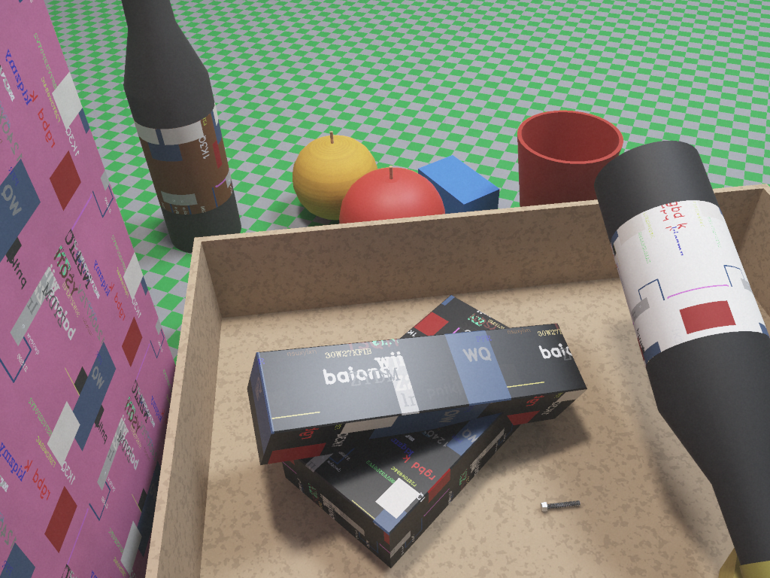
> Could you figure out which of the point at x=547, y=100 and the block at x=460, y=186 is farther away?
The point at x=547, y=100.
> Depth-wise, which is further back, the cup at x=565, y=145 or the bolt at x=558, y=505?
The cup.
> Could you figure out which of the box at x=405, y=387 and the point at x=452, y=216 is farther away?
The point at x=452, y=216.
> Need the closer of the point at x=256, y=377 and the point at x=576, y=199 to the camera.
The point at x=256, y=377.
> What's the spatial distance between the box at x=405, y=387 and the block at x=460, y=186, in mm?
258 millimeters.
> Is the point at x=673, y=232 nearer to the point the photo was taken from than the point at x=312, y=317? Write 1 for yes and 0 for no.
1
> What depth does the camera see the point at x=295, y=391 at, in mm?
341 millimeters.
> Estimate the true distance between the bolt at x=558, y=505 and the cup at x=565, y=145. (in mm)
297 millimeters.
